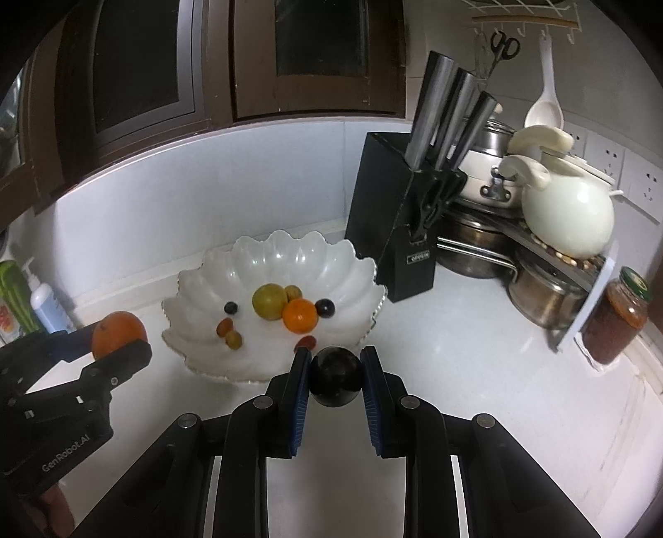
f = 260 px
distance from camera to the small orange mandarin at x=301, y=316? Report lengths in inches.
Roughly 12.1 in from the viewpoint.

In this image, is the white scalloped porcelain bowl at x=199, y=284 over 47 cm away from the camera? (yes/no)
no

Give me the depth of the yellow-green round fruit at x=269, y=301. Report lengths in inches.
12.5 in from the camera.

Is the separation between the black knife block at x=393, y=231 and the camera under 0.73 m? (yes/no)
yes

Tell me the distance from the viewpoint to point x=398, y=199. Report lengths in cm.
28.4 cm, roughly.

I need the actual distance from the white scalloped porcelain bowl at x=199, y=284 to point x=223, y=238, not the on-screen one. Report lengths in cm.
I get 9.8 cm.

